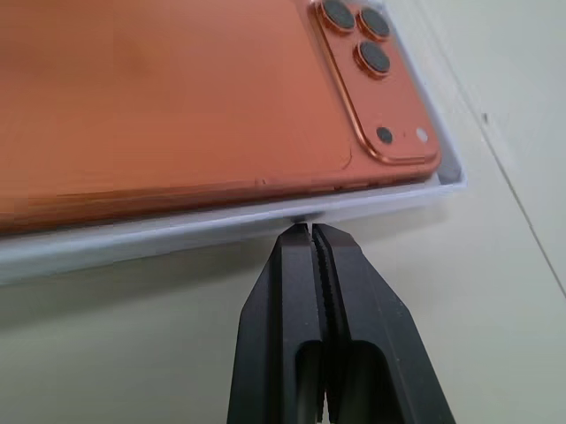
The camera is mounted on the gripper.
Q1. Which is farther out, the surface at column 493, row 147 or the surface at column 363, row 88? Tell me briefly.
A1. The surface at column 493, row 147 sits farther back.

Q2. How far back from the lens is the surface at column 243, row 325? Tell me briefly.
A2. I'd say 62mm.

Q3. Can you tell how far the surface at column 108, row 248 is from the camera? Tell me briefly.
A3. Somewhere near 76mm.

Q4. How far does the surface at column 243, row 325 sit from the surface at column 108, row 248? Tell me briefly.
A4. ~36mm

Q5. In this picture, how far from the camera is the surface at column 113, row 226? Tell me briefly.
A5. I'd say 77mm.

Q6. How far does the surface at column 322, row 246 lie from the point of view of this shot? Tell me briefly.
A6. It's about 78mm away.

